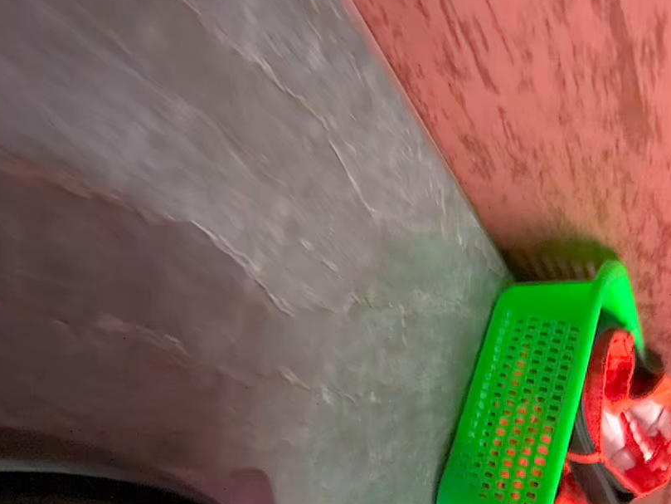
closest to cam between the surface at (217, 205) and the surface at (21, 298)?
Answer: The surface at (21, 298)
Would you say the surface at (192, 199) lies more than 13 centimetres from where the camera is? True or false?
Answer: True
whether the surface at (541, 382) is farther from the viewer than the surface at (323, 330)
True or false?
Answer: True
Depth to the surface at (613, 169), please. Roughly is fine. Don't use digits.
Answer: Thirty-two centimetres
